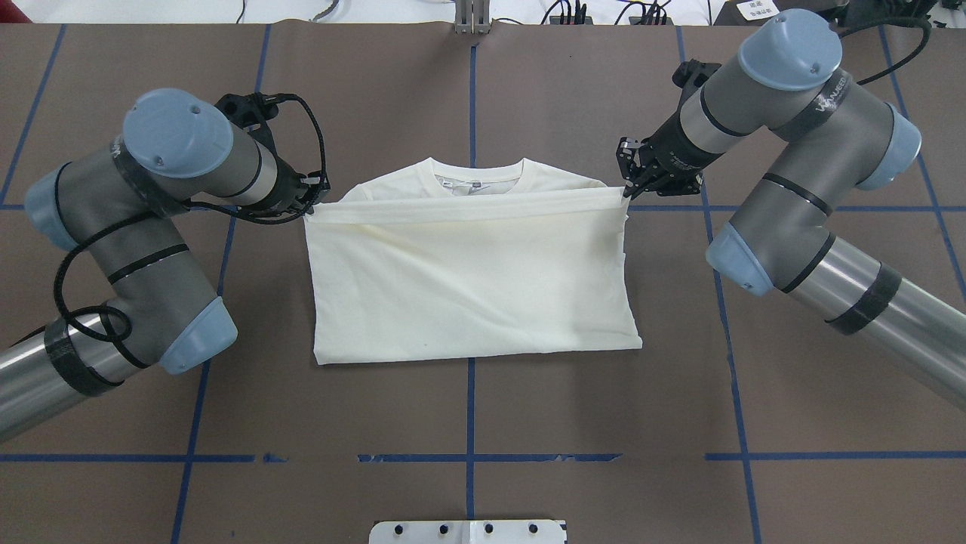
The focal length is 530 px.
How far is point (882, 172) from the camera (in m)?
0.51
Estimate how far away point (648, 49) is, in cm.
102.6
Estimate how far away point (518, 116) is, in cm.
97.3
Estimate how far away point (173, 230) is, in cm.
51.3
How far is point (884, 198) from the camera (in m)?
0.91
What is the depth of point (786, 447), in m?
0.77
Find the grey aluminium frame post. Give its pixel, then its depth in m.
(472, 16), 0.989 m
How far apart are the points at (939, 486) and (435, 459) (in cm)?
72.5
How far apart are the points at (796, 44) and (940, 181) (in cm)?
70.8
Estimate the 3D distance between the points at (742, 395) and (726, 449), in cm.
8.5
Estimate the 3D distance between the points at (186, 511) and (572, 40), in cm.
101.9
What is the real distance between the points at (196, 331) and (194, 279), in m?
0.05
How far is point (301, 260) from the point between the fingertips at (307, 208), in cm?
11.2
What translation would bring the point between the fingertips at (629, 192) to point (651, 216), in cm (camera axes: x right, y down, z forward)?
6.9, 2.4, 11.1
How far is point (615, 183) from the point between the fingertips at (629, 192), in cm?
14.0
